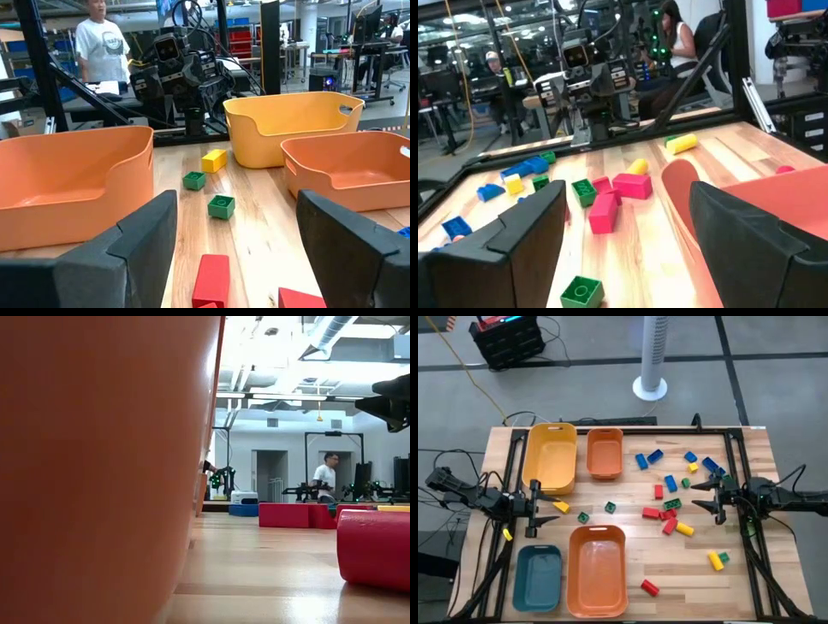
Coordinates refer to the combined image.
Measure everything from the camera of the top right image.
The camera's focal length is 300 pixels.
Is the green block @ [581, 292] positioned less than 0.38 meters from the arm's fingertips? Return a boolean.
Answer:
true
